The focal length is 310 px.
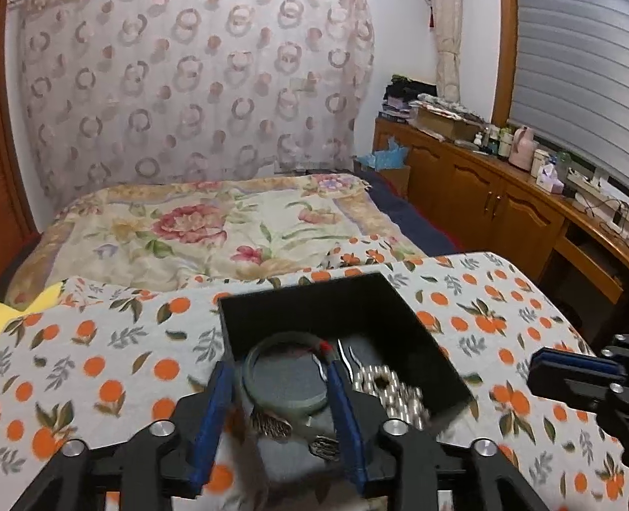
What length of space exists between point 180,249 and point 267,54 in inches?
58.86

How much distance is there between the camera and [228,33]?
1.477 metres

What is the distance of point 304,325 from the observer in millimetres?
239

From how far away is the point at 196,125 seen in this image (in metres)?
1.722

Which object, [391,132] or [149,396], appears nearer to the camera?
[149,396]

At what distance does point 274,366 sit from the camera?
22.0cm

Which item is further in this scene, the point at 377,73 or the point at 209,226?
the point at 377,73

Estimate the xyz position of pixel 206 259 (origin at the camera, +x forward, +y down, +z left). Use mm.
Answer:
(805, 6, 293)

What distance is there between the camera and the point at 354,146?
7.004 ft

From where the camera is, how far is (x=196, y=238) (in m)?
0.903

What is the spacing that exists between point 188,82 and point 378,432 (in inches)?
79.05

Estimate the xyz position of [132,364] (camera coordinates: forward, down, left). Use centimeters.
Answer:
(20.3, 8.5, 14.4)

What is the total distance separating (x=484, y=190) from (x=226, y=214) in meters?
1.230

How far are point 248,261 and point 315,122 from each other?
1.497 m

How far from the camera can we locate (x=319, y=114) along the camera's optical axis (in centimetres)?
195.2

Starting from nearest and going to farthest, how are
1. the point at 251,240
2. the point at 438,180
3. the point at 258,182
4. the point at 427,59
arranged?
the point at 251,240 → the point at 258,182 → the point at 438,180 → the point at 427,59

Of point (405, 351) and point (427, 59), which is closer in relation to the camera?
point (405, 351)

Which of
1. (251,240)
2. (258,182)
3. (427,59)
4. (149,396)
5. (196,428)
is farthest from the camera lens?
(427,59)

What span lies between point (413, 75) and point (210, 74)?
145.8 centimetres

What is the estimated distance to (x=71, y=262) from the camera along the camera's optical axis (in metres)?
0.671

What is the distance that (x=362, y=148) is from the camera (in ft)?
7.307

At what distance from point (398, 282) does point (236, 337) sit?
0.196 meters

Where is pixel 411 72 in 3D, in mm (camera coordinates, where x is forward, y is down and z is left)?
(1966, -1400, -764)
